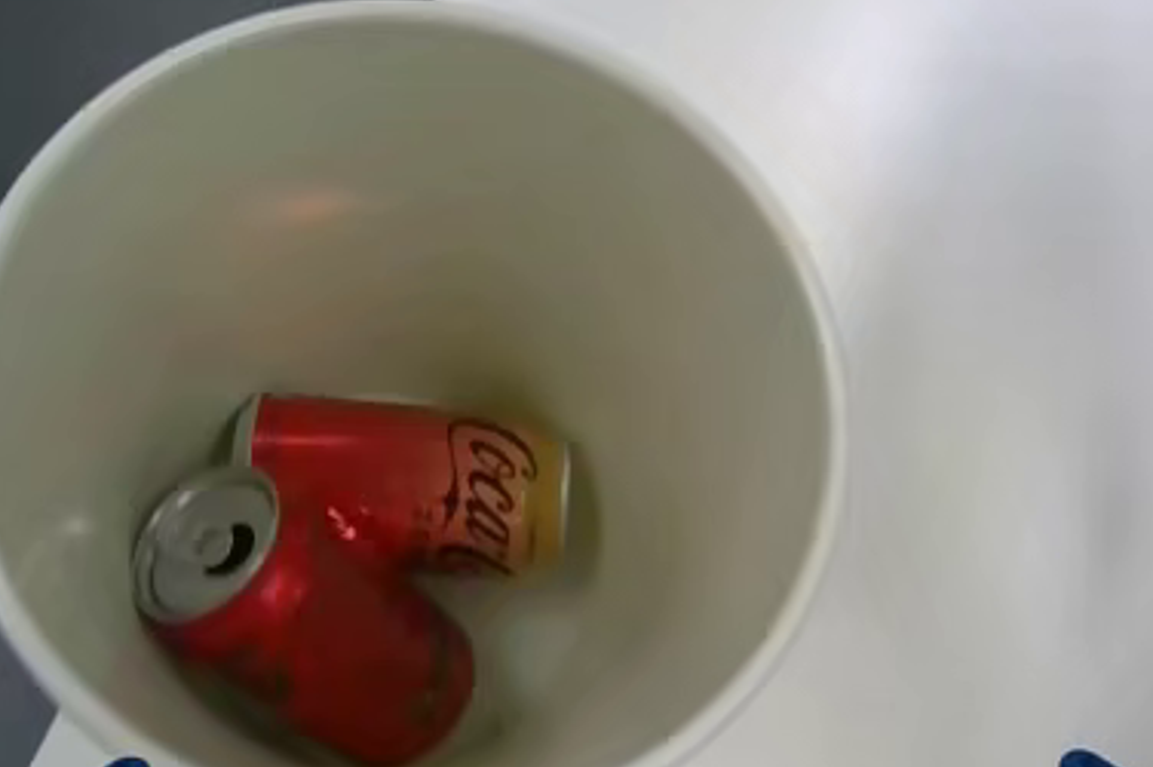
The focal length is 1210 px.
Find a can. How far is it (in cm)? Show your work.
Position in the image: (252, 587)
Edge pixels: (246, 695), (346, 559)
Apparent size = sqrt((346 - 246)^2 + (695 - 559)^2) = 169 px
Actual size ≈ 5.0 cm
Distance = focal length * actual size / apparent size = 1210 * 5.0 / 169 = 35.8 cm
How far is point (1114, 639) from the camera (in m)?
0.565
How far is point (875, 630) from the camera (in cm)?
54.0
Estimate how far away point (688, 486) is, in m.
0.395
